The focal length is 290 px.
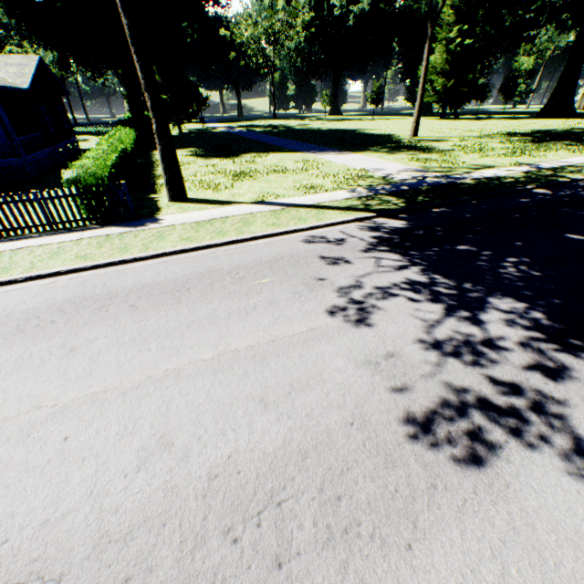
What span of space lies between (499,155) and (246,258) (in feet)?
67.6

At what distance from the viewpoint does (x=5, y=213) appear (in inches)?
354

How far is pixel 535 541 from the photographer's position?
2682 mm

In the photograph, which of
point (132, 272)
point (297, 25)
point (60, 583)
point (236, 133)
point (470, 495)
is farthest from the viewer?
point (297, 25)

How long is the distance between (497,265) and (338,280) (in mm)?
3910

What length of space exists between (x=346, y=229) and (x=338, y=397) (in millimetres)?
6337

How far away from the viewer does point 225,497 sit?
3018mm

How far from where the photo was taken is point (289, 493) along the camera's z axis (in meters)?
3.04

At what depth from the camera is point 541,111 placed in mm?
46188

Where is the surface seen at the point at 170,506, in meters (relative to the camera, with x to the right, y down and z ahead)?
(-1.24, 2.18, 2.96)

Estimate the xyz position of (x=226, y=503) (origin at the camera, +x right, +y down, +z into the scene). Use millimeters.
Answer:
(-665, 2152, 2975)

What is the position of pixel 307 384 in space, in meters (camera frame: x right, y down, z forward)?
(0.23, 1.33, 4.20)

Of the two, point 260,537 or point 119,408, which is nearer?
point 260,537

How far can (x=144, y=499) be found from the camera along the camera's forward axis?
3.02 meters

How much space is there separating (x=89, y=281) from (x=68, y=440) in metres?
4.41

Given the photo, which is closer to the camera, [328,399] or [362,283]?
[328,399]

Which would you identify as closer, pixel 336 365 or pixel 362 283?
pixel 336 365

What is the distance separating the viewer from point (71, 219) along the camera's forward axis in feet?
35.2

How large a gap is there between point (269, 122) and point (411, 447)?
63.6 m

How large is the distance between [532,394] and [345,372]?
2519 millimetres

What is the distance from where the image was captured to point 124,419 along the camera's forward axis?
3.80m

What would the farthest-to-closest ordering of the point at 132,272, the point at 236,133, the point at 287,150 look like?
the point at 236,133 > the point at 287,150 > the point at 132,272

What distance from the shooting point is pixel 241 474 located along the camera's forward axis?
10.5ft
